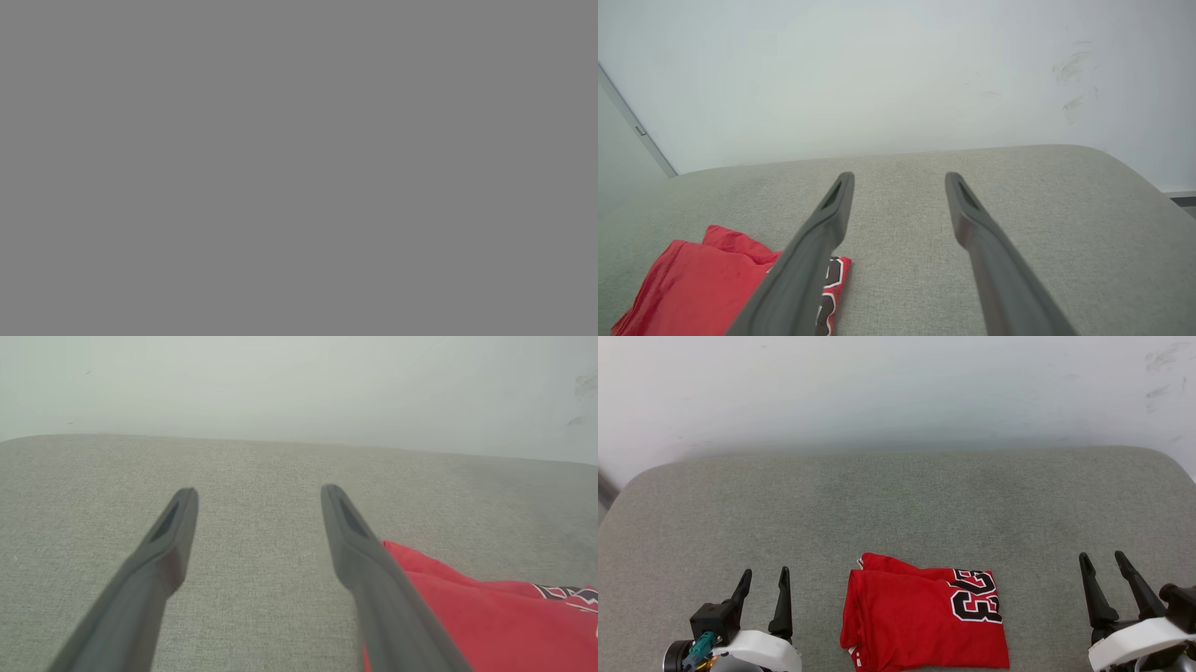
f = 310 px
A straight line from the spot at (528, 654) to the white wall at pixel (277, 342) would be 22 inches long.
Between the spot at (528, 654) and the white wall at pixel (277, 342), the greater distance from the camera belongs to the white wall at pixel (277, 342).
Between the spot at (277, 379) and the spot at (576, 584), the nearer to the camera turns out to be the spot at (576, 584).
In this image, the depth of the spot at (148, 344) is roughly 21 inches.
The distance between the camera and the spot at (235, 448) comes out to 18 inches.
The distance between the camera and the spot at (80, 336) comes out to 21 inches.
